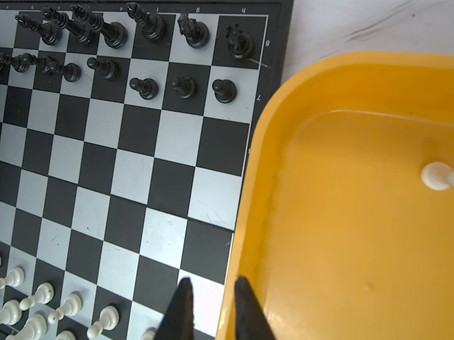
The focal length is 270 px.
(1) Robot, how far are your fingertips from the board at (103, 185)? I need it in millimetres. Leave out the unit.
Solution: 158
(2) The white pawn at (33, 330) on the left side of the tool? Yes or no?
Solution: Yes
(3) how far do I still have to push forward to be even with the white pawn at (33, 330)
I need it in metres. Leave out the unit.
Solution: 0.077
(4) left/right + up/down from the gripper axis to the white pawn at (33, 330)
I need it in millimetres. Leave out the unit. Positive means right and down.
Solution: -151, 155
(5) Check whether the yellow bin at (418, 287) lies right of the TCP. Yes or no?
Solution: Yes
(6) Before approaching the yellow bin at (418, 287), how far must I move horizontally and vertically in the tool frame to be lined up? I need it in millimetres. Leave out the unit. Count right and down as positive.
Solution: 129, 62
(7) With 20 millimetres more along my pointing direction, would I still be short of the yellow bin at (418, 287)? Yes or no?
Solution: Yes
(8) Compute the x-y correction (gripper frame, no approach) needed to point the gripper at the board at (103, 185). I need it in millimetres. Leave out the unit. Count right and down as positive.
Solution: -88, 45
